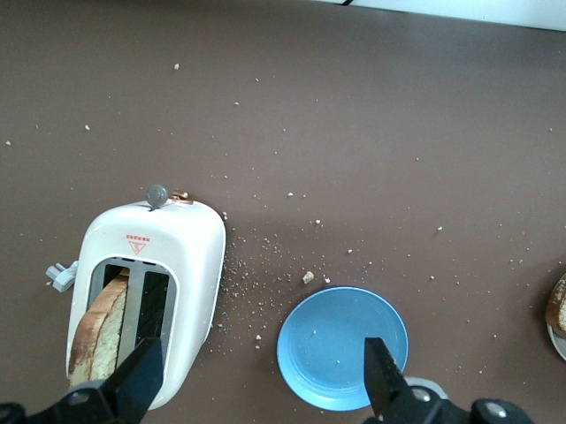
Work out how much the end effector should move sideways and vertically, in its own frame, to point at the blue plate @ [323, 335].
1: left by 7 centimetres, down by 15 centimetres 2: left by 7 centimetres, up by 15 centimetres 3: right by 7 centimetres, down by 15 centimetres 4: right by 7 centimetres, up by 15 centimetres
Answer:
3
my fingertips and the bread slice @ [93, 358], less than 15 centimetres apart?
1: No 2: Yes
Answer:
1
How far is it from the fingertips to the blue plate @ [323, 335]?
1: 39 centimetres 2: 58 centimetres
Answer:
1
